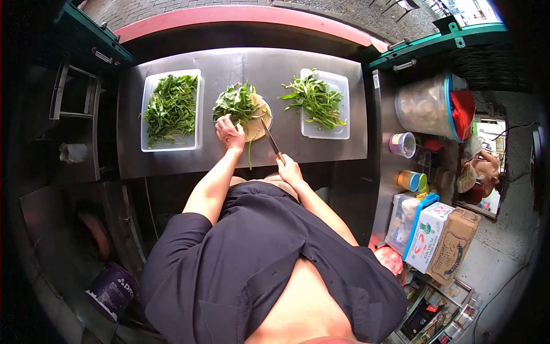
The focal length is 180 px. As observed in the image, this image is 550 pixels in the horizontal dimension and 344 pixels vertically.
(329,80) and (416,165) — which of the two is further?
(416,165)

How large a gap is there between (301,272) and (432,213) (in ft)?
3.175

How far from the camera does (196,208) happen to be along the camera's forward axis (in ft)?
1.267

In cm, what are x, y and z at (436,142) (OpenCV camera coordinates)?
(107.1, -19.4, 79.9)

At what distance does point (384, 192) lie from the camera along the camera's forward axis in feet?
3.221

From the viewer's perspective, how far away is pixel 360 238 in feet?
3.658

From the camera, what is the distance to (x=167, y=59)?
584 millimetres

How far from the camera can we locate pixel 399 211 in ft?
3.093

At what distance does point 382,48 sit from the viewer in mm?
844

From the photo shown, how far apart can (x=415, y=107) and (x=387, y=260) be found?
101.2cm

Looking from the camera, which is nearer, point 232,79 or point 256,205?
point 256,205

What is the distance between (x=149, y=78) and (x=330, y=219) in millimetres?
966

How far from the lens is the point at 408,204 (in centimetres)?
87.8

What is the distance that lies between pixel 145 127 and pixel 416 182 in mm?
1534

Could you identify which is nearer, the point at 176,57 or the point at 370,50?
the point at 176,57

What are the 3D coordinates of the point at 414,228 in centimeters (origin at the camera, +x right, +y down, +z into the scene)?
(84.4, 35.1, 79.3)

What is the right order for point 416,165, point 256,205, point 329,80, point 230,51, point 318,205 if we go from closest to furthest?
point 256,205 → point 318,205 → point 230,51 → point 329,80 → point 416,165

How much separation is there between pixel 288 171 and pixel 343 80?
1.999 feet

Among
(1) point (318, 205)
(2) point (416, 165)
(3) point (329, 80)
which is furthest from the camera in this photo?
(2) point (416, 165)

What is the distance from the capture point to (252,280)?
0.555ft

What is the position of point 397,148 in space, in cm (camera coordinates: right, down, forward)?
(71.0, -13.5, 85.6)

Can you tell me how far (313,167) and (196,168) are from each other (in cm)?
125.8

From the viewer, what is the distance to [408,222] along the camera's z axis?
2.856ft
